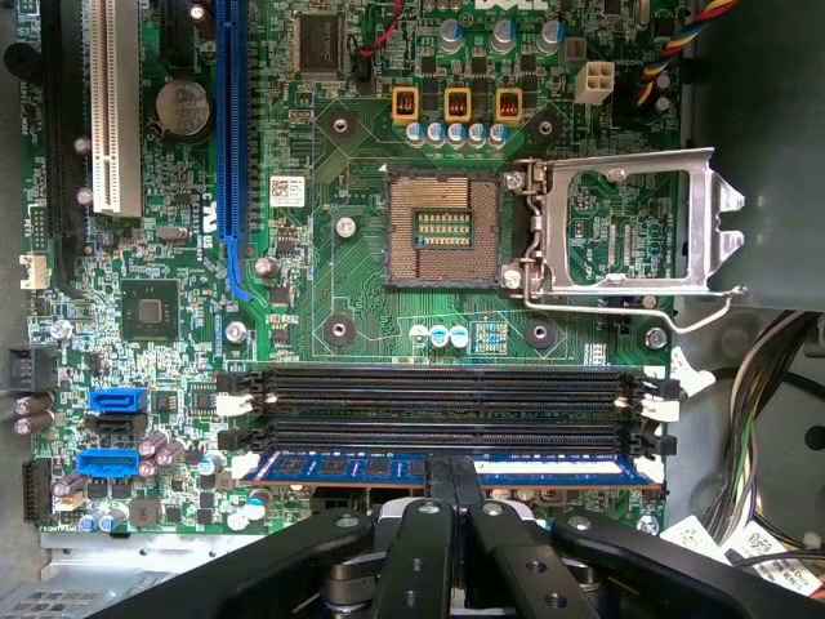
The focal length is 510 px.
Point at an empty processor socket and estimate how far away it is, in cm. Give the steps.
Pixel: (446, 230)
Edges: (441, 286), (443, 175)
Apparent size = sqrt((443 - 441)**2 + (286 - 175)**2) = 111 px
Actual size ~ 4.1 cm
Depth = focal length * actual size / apparent size = 510 * 4.1 / 111 = 18.8 cm
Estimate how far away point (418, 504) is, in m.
0.119
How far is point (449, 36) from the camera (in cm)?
17.7
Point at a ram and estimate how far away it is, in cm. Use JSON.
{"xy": [335, 467], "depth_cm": 17.4}
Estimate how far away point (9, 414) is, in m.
0.185
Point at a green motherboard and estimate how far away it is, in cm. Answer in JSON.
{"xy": [322, 297], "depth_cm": 19.0}
